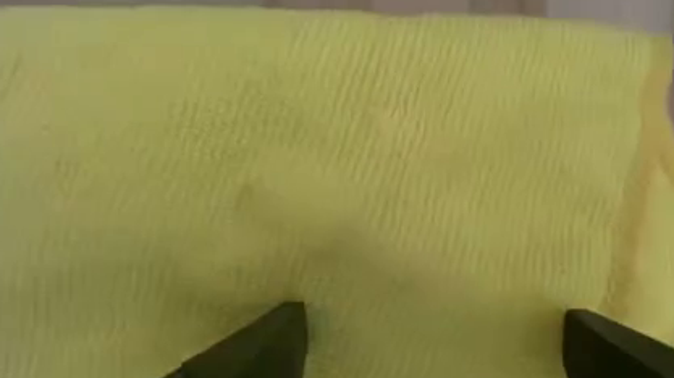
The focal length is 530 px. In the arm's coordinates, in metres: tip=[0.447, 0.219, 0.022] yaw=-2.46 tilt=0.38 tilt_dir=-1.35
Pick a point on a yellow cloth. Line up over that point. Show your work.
Yellow cloth: at (188, 165)
Spot straight below the gripper: (438, 318)
Gap right in the image: about -0.052 m
Gap up in the image: about 0.032 m
Image right, in the arm's axes = (cos(yaw), sin(yaw)) = (cos(-2.46), sin(-2.46)) = (-0.777, -0.630)
Image up, in the arm's axes = (-sin(yaw), cos(yaw)) = (0.630, -0.777)
Move = gap right * image right + gap up * image up = -0.052 * (-0.777, -0.630) + 0.032 * (0.630, -0.777) = (0.061, 0.008) m
New position = tip + move = (0.447, 0.219) + (0.061, 0.008) = (0.508, 0.227) m
Distance to move = sqrt(0.061^2 + 0.008^2) = 0.062 m
Lined up already (within 0.02 m)? 0.062 >= 0.02, so no
